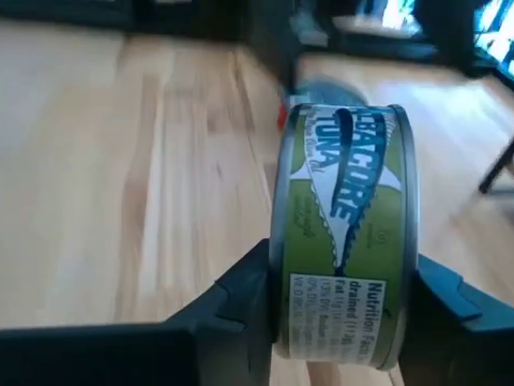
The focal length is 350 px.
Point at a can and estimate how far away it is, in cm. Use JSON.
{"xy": [343, 252], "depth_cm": 8.0}
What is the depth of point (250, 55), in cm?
43.5
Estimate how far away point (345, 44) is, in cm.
48.3
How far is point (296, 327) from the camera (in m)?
0.084
